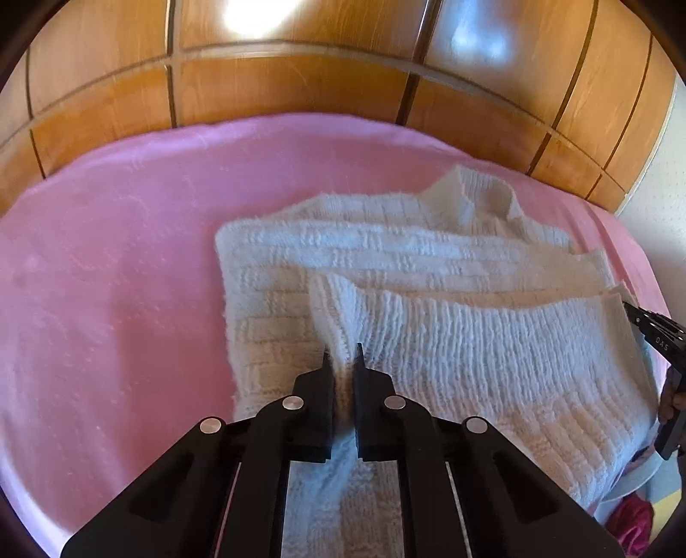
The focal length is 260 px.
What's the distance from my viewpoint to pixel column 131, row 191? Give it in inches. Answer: About 7.8 inches from the camera.
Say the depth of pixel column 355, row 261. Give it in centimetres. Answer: Depth: 16.9 centimetres.
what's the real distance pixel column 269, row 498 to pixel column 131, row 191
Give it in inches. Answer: The distance is about 11.7 inches.
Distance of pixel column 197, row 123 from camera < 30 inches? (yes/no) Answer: Yes
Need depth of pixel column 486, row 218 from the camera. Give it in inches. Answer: Around 9.3 inches.
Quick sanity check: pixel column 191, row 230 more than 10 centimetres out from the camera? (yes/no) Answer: Yes
